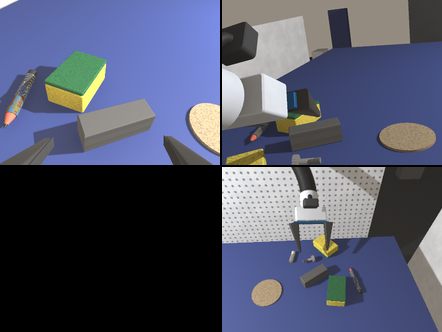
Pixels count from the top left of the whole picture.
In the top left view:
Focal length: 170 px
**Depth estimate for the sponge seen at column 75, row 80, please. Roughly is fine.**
Approximately 24 cm

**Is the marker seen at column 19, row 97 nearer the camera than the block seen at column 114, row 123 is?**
Nope

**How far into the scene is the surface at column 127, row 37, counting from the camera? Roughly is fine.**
Approximately 44 cm

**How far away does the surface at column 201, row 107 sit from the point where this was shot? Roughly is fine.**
Approximately 27 cm

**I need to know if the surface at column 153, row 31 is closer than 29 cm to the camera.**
Nope

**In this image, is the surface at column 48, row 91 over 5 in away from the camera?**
Yep

